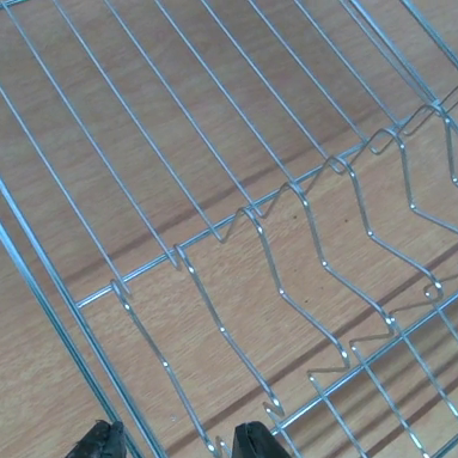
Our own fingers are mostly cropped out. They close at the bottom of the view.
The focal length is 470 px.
- In the image from the wrist camera, what shift lines the gripper up on the rack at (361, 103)?
(A) left by 13 centimetres; up by 4 centimetres
(B) right by 13 centimetres; down by 4 centimetres
(C) right by 13 centimetres; up by 4 centimetres
(D) left by 13 centimetres; down by 4 centimetres
- (C) right by 13 centimetres; up by 4 centimetres
- By how much should the gripper move forward to bring its tips level with the rack?
(A) 15 centimetres
(B) 8 centimetres
(C) 29 centimetres
(D) 56 centimetres
- (C) 29 centimetres
